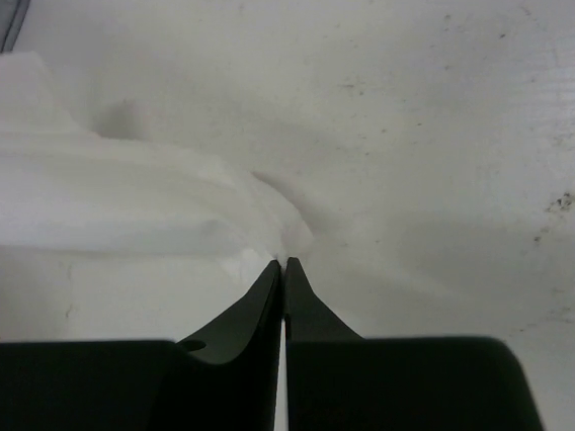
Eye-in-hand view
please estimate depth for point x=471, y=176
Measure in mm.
Close to 178 mm.
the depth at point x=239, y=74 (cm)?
Roughly 26.4 cm from the viewpoint.
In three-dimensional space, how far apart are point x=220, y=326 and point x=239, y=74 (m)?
It comes to 0.213 m.
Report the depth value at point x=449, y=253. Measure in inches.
7.3 in or so.
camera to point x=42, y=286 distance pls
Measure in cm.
That's 48.4 cm.
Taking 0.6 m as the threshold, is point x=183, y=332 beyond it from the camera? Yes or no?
no
